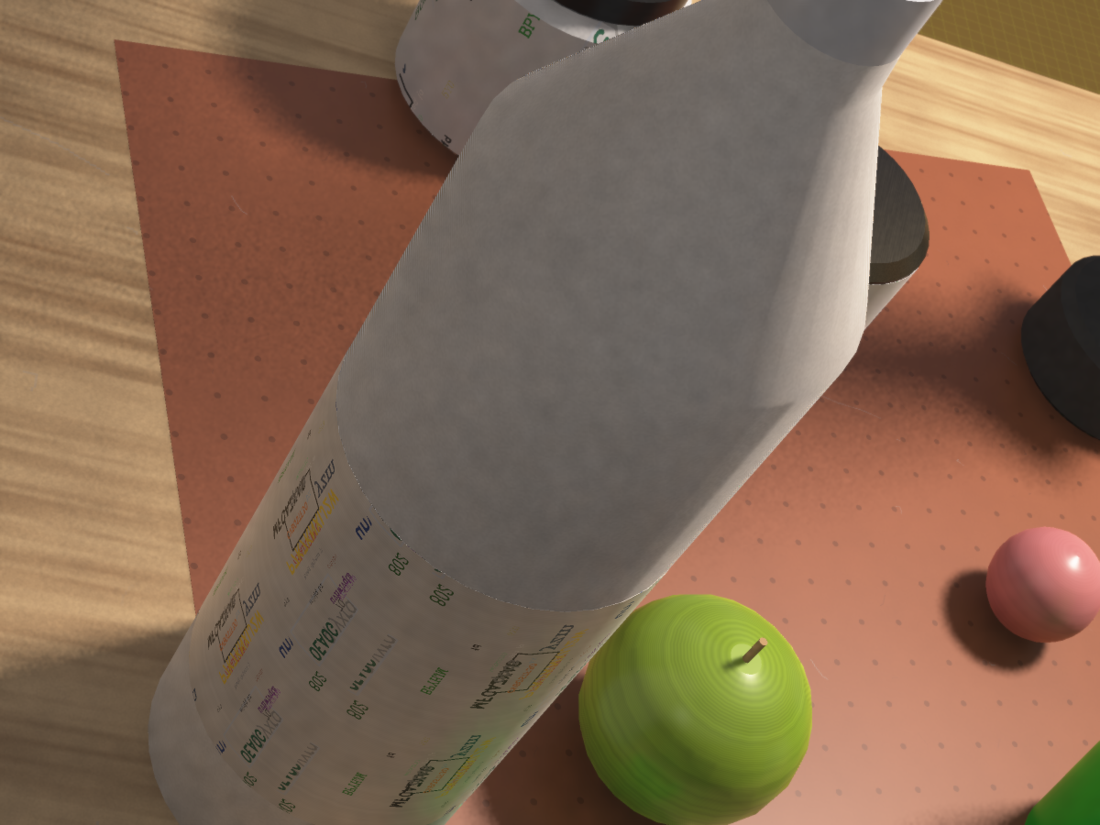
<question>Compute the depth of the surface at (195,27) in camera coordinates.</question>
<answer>72.6 centimeters</answer>
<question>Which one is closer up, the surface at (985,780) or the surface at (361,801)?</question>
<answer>the surface at (361,801)</answer>
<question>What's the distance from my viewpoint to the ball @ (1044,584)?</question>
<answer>69.2 centimeters</answer>
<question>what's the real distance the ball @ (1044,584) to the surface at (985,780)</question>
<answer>6.9 centimeters</answer>
